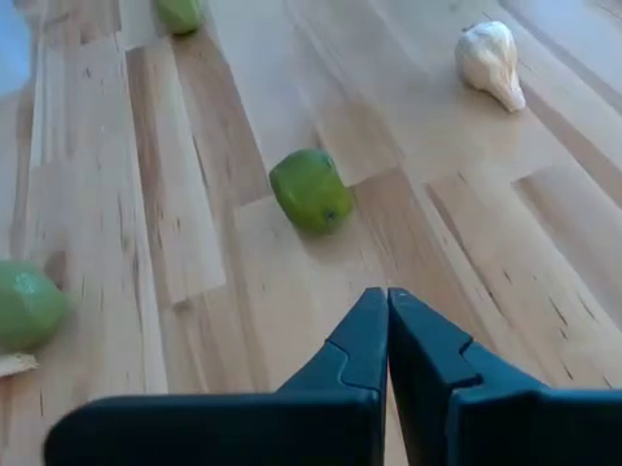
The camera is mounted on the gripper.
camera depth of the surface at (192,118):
13.3 inches.
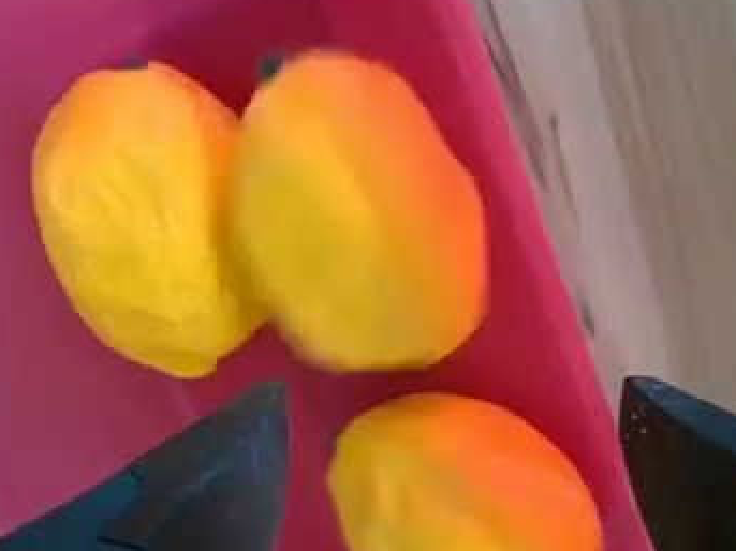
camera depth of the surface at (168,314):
5.4 inches.
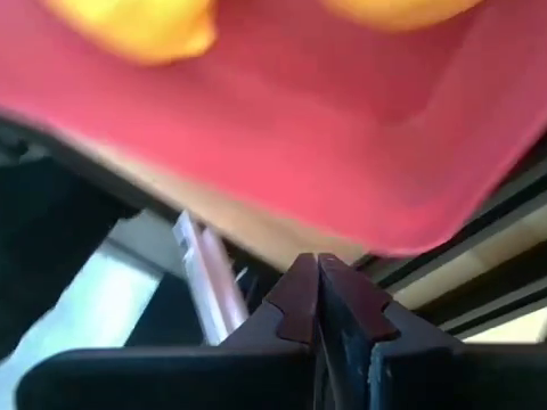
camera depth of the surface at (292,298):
2.9 inches.
